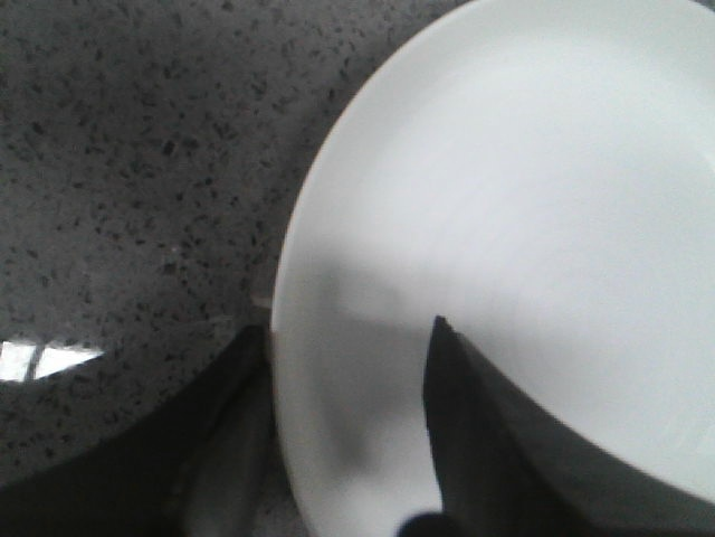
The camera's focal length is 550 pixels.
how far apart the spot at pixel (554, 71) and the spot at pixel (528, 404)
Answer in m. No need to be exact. 0.10
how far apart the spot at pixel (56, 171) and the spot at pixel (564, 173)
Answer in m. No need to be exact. 0.13
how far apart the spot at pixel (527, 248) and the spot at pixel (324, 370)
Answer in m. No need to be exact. 0.07
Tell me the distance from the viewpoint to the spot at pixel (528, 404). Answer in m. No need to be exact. 0.09
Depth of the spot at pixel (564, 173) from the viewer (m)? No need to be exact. 0.16
